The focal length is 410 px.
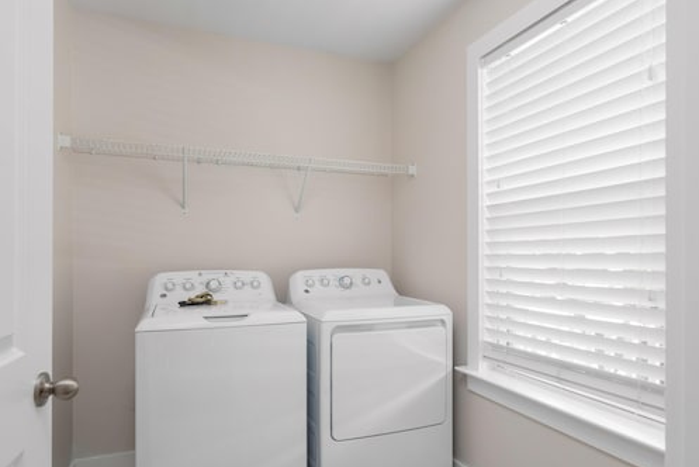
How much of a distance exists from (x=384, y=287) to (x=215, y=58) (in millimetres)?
1663

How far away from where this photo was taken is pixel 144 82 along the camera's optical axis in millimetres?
2257

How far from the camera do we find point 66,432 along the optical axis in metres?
1.93

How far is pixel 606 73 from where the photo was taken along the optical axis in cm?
146

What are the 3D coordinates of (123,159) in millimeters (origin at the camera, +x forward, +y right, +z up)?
(2179, -1201, 387)

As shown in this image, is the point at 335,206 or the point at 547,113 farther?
the point at 335,206

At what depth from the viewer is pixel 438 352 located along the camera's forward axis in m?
1.99

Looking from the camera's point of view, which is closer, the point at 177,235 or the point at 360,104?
the point at 177,235

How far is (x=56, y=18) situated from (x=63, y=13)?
0.16 metres

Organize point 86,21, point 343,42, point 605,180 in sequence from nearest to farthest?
point 605,180, point 86,21, point 343,42

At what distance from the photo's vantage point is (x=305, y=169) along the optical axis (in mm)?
2526

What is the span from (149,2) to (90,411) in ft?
6.96

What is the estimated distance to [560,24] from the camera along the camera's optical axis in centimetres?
164

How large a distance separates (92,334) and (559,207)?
7.51 feet

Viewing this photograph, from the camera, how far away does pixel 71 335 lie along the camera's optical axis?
80.3 inches

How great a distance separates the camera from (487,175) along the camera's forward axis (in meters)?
1.98

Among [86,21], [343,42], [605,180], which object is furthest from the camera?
[343,42]

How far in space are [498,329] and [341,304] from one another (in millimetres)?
754

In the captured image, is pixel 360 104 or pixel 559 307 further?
pixel 360 104

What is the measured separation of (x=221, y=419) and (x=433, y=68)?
2095 millimetres

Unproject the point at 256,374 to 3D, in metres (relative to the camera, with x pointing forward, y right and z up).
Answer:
(1.68, -0.39, -0.59)

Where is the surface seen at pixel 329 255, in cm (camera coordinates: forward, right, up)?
(262, -13, -14)

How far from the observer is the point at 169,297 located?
2.01 metres
